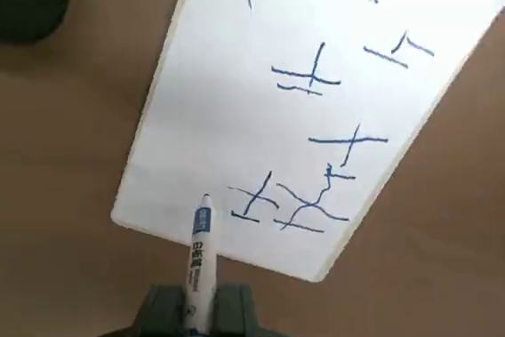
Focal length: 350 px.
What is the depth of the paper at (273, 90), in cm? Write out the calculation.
True span ≈ 21.8 cm
Edges: (162, 55), (414, 136)
Span in the image = √((414 − 162)² + (136 − 55)²) = 265 px
Distance = focal length × true span / span in the image = 350 × 21.8 / 265 = 28.8 cm
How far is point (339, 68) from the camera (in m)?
0.263
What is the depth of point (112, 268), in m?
0.336
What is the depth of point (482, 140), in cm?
29.8
